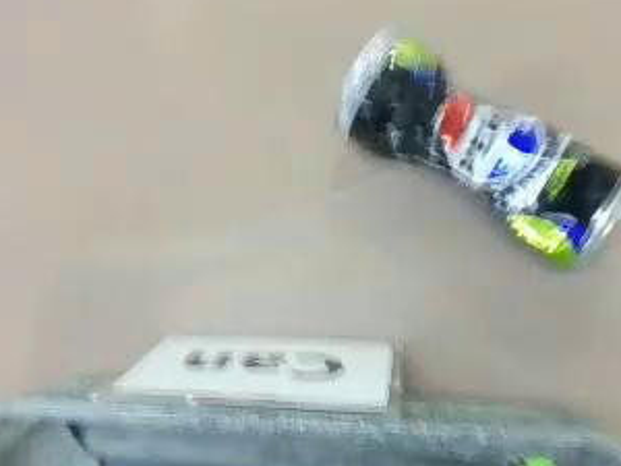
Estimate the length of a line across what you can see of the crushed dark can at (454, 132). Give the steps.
Physical size ≈ 13.1 cm
Endpoints: (350, 68), (611, 229)
Size in the image = √((611 − 350)² + (229 − 68)²) = 307 px
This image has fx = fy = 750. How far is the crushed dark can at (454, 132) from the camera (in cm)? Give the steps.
Distance from the camera = focal length × physical size / size in the image = 750 × 13.1 / 307 = 32.0 cm
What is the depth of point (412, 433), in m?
0.260
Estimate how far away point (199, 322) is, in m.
0.364
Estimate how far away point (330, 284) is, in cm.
35.7
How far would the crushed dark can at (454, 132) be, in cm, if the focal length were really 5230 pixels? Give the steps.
Distance from the camera = focal length × physical size / size in the image = 5230 × 13.1 / 307 = 223.2 cm
